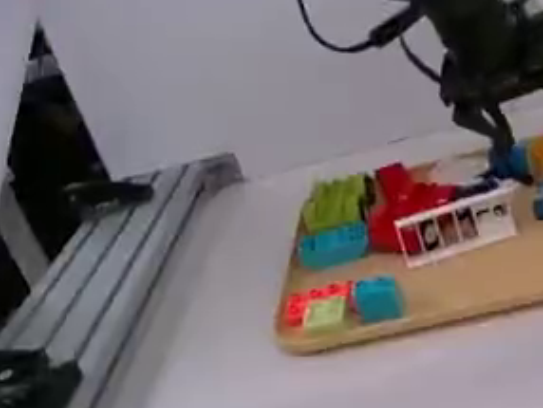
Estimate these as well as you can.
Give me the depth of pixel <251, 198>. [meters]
0.884 m
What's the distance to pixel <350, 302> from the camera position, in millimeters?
585 mm
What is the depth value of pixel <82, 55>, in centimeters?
89.2 cm
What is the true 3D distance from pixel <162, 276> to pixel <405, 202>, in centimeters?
26.3 cm
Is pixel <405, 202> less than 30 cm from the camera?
no
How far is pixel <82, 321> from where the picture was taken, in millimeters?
680 mm
